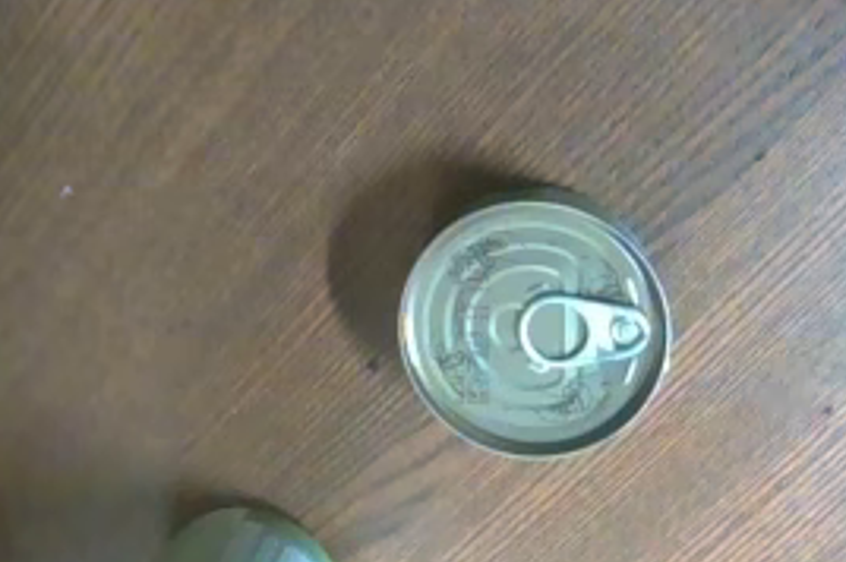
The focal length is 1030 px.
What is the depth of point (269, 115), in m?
0.33
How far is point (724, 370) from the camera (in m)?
0.31
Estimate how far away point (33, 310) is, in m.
0.36
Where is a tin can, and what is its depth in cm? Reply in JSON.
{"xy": [535, 320], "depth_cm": 29.0}
